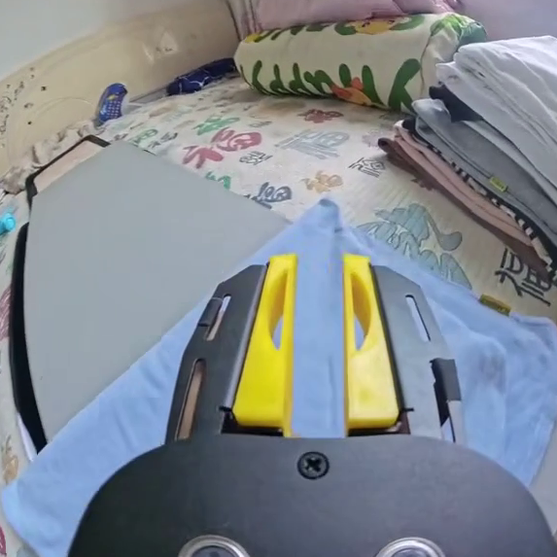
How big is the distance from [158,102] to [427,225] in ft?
6.72

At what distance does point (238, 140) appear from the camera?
81.0 centimetres

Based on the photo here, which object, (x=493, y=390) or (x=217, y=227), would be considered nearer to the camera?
(x=493, y=390)

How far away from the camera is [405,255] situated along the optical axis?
0.41m

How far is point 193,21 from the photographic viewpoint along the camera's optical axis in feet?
5.60

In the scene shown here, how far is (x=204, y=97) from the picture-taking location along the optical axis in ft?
4.74

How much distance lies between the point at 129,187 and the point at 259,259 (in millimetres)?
581

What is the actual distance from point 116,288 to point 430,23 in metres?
1.17

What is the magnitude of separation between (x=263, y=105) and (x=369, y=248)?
101.3 cm

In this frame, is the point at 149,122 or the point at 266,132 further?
the point at 149,122

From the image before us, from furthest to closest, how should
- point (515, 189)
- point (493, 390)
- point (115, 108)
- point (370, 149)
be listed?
point (115, 108), point (370, 149), point (515, 189), point (493, 390)

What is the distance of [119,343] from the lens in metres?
0.39

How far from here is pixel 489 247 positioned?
38.9 cm

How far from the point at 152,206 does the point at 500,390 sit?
76.4cm

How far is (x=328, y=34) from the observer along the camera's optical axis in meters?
0.80

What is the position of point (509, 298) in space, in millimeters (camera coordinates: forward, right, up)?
(325, 356, -41)

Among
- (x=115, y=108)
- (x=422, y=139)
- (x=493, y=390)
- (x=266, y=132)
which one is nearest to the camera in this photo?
(x=493, y=390)

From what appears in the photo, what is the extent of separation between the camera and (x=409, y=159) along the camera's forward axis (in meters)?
0.54

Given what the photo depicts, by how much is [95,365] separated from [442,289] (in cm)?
54.0

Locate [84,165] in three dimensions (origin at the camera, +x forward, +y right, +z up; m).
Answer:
(1.058, -0.950, 0.499)

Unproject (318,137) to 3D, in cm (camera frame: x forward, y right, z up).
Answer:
(74.2, 11.2, 42.3)

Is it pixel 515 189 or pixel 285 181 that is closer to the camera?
pixel 515 189

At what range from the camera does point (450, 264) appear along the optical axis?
0.39m
